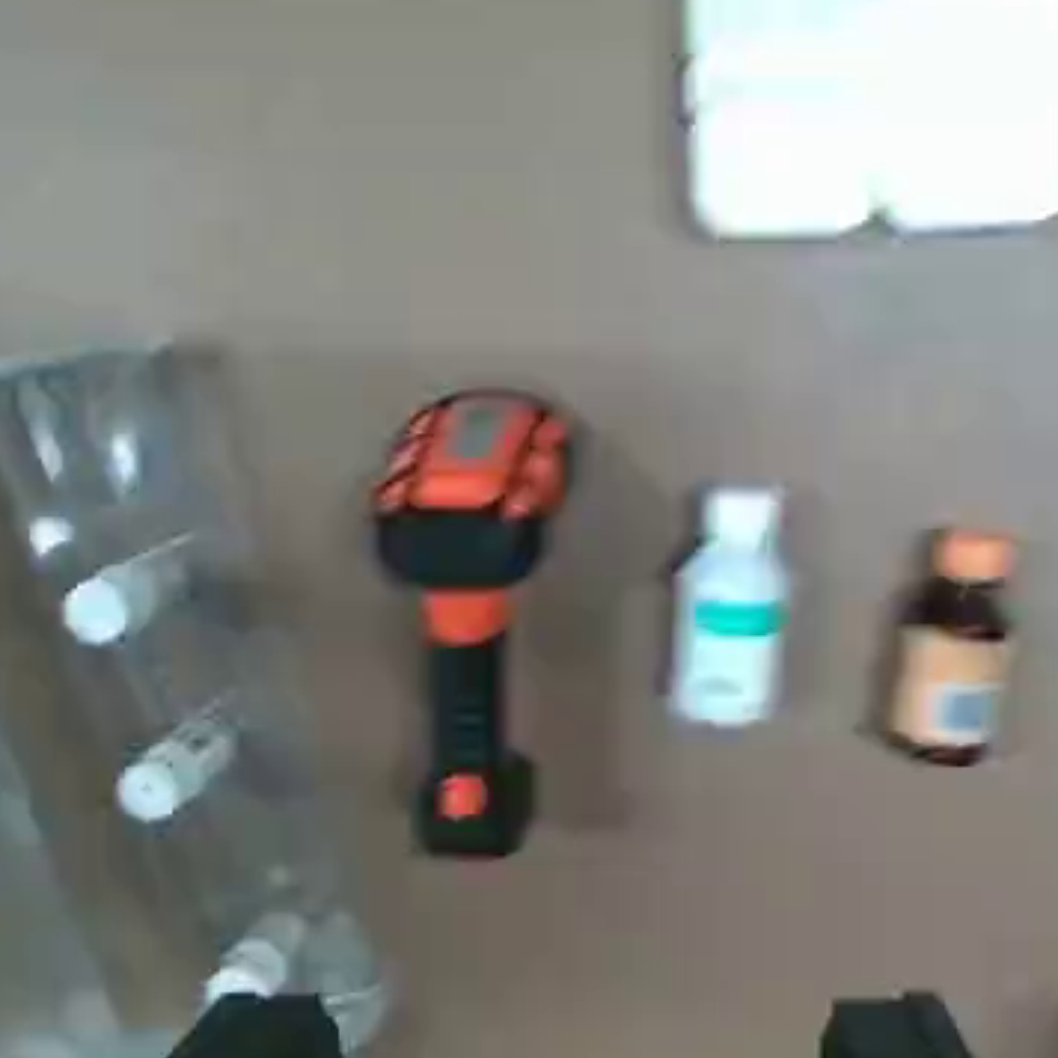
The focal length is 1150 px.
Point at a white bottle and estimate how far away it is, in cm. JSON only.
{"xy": [729, 616], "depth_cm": 49.3}
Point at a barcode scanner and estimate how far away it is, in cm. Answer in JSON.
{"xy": [474, 485], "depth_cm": 42.9}
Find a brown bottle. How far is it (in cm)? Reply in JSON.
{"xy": [955, 625], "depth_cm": 50.5}
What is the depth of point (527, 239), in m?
0.493
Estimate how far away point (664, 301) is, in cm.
49.7
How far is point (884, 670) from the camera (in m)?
0.538
